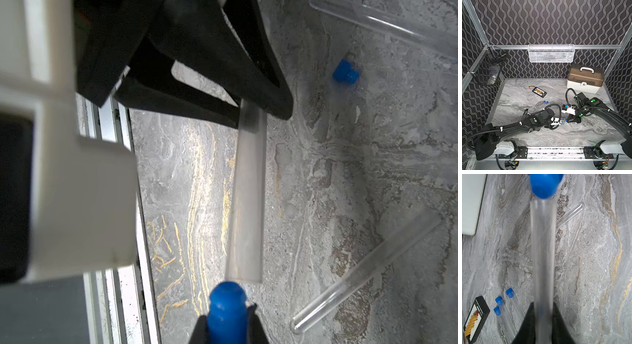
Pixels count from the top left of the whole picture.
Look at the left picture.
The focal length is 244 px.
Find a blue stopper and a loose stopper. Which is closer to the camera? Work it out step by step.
Blue stopper: pixel (228, 329), depth ~ 8.4 cm
Loose stopper: pixel (345, 70), depth ~ 21.8 cm
Comparison: 8.4 < 21.8
Closer to the camera: blue stopper
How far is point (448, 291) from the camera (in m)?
0.196
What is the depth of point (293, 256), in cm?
22.9
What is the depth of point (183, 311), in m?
0.253
